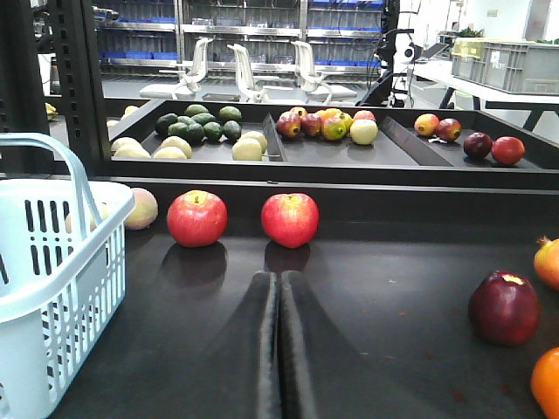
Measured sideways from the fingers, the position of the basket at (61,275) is 0.18 metres to the left.
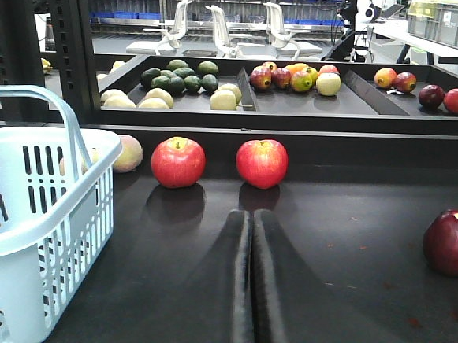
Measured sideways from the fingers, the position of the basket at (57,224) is 0.18 metres to the left.
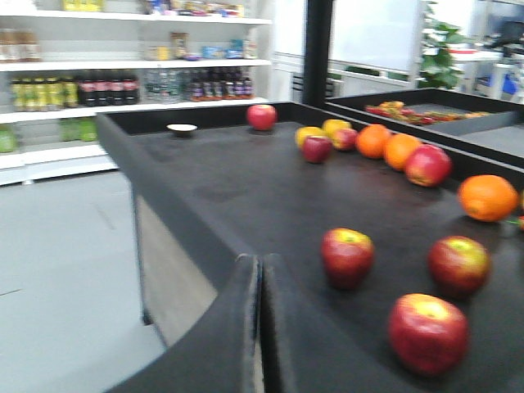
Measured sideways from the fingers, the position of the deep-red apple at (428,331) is 0.18 metres to the right.
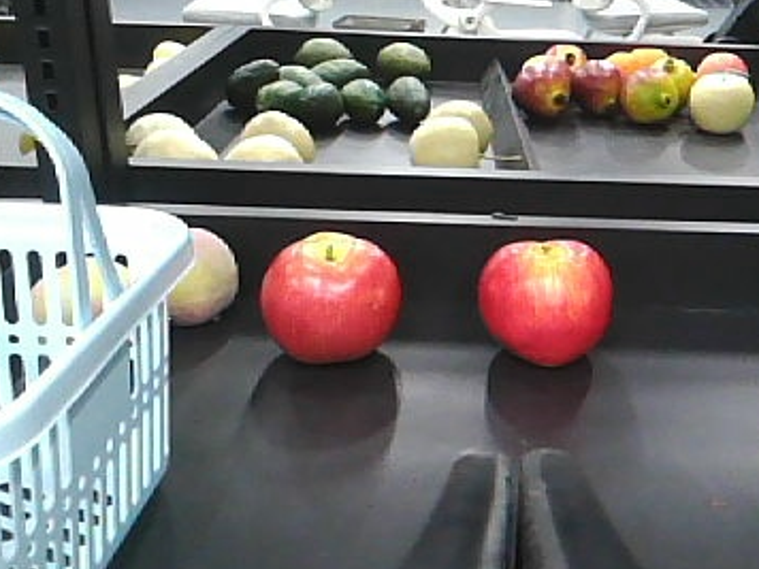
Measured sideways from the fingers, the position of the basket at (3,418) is 0.18 metres to the left.
